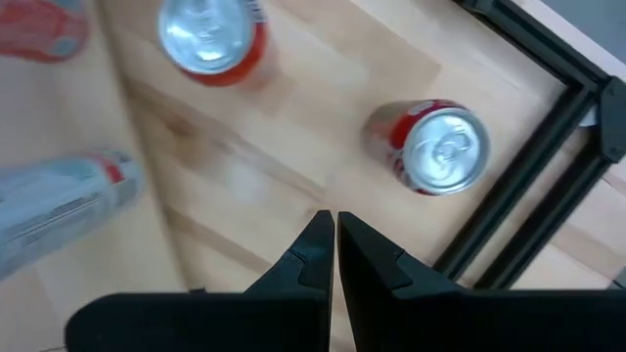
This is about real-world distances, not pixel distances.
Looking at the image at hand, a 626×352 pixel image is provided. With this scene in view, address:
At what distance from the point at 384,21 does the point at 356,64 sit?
0.05 metres

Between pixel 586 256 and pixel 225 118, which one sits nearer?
pixel 225 118

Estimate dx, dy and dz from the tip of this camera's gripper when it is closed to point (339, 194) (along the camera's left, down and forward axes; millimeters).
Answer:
(-19, 2, 222)

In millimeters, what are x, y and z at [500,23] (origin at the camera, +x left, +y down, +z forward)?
(-171, -136, 285)

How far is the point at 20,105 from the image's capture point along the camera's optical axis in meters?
0.26

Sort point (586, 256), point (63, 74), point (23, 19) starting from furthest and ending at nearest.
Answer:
point (586, 256) → point (63, 74) → point (23, 19)

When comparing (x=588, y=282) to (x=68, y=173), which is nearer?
(x=68, y=173)

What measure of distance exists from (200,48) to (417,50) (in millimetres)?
209

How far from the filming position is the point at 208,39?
18.3cm

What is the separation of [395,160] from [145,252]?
238 mm

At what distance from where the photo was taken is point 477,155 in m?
0.20

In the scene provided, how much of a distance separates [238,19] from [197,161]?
0.18 meters

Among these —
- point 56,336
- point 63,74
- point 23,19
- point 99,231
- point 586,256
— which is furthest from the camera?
point 586,256

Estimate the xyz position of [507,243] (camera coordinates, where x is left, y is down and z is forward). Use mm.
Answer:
(-212, 75, 341)

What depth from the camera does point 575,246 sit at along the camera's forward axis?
13.31 inches

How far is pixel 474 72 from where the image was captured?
308 millimetres

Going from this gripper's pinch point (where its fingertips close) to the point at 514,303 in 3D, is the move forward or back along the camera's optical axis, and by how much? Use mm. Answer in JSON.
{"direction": "back", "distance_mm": 74}

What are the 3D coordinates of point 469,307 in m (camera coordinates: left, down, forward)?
(-0.017, 0.015, 0.035)

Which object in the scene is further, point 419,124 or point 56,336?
point 56,336

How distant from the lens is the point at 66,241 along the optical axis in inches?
7.47

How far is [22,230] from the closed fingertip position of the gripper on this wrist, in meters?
0.16

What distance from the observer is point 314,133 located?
31.7 centimetres

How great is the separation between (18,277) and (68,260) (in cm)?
5.1

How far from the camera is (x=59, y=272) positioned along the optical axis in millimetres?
294

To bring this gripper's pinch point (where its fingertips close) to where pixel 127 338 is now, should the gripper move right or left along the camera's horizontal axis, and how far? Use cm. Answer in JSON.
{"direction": "left", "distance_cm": 3.1}

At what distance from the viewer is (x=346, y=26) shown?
0.30m
